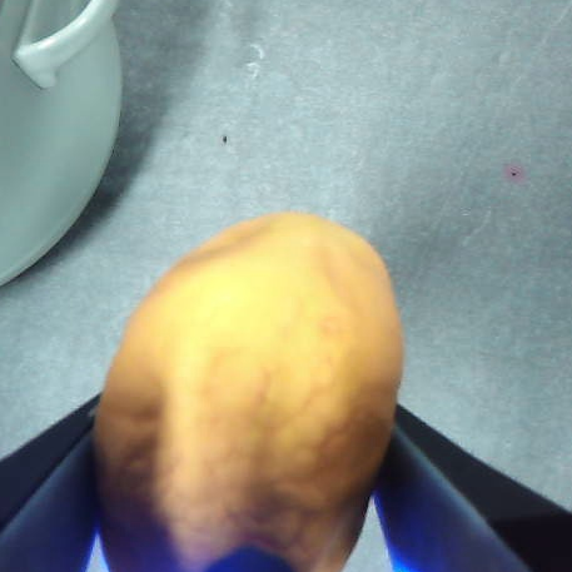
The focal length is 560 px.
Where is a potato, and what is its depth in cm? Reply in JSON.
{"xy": [250, 384], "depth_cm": 8.6}
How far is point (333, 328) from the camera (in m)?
0.093
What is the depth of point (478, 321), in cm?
29.0
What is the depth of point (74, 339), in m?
0.322
